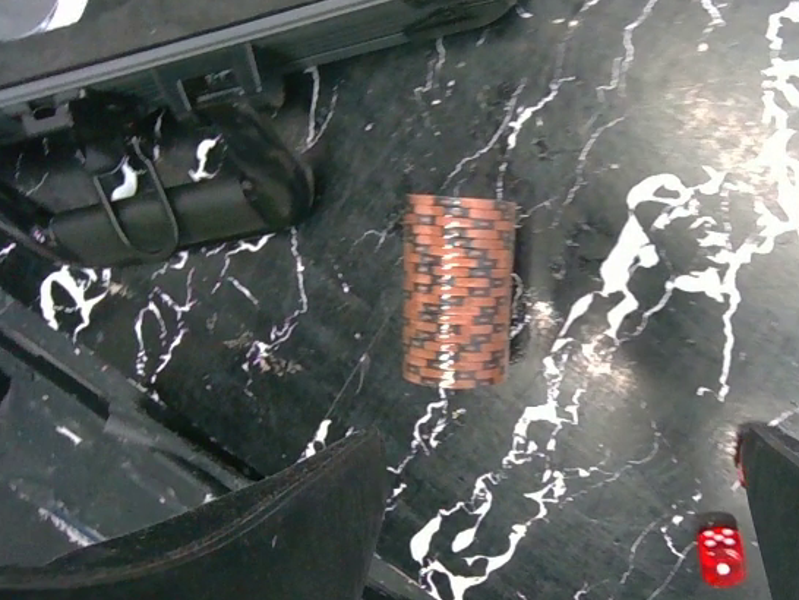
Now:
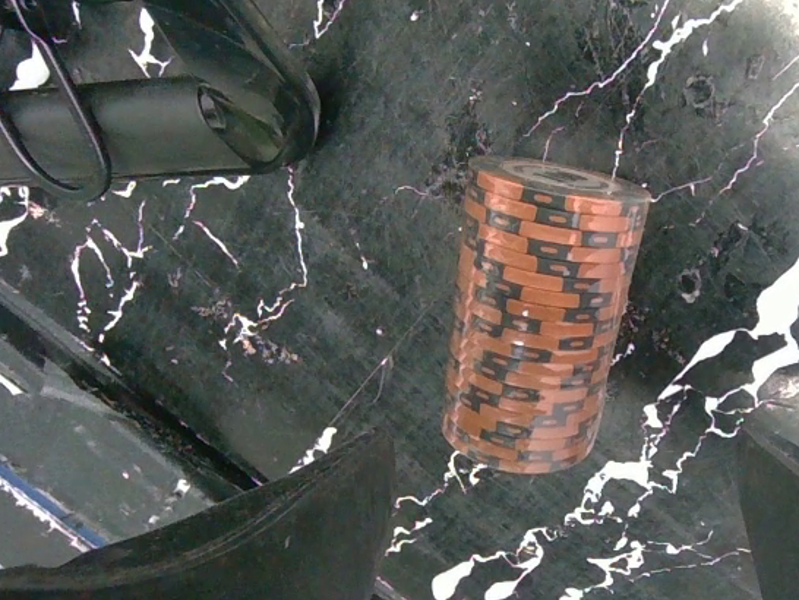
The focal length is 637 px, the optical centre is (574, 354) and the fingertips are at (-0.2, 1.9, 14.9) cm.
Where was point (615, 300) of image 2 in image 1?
[501, 265]
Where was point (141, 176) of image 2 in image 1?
[196, 244]
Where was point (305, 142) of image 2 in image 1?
[304, 208]
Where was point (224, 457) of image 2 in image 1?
[244, 462]
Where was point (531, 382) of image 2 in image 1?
[454, 320]
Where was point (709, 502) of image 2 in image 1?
[601, 427]
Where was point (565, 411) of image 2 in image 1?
[478, 341]
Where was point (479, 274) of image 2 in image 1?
[416, 256]
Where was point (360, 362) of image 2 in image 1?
[346, 362]
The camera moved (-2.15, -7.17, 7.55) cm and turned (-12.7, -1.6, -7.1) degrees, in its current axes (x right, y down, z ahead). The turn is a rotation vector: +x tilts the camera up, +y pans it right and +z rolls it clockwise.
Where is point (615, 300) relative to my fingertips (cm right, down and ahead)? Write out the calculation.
Match in image 1: (501, 265)
Lens distortion: small
Corrected for the turn = (501, 265) rotated by (12.7, 1.6, 7.1) degrees = (536, 107)
Shift in y = 107 - 300 = -193 px
Pixels from centre = 107 - 354 = -247 px
Depth = (focal length * move down - pixels from centre * move ahead) / shift = (637 * (-7.17) - (-247) * 7.55) / (-193) = (-4567.29 - (-1864.85)) / (-193) = -2702.44 / (-193) = 14.0 cm
Right of the camera = (x - centre x) * depth / focal length = (615 - 574) * 14.0 / 637 = 0.9 cm
Down from the camera = (y - centre y) * depth / focal length = (300 - 354) * 14.0 / 637 = -1.2 cm
From the fingertips = (right, down, depth) - fingertips = (0.9, -1.2, 14.0) - (-0.2, 1.9, 14.9) = (1.1, -3.1, -0.9) cm
Between the fingers? no
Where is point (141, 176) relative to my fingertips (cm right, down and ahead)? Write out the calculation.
Match in image 1: (196, 244)
Lens distortion: small
Corrected for the turn = (196, 244) rotated by (12.7, 1.6, 7.1) degrees = (219, 45)
Shift in y = 45 - 176 = -131 px
Pixels from centre = 45 - 354 = -309 px
Depth = (focal length * move down - pixels from centre * move ahead) / shift = (637 * (-7.17) - (-309) * 7.55) / (-131) = (-4567.29 - (-2332.95)) / (-131) = -2234.34 / (-131) = 17.1 cm
Right of the camera: about -11.8 cm
Down from the camera: about -4.9 cm
From the fingertips = (right, down, depth) - fingertips = (-11.8, -4.9, 17.1) - (-0.2, 1.9, 14.9) = (-11.6, -6.8, 2.2) cm
Between the fingers? no
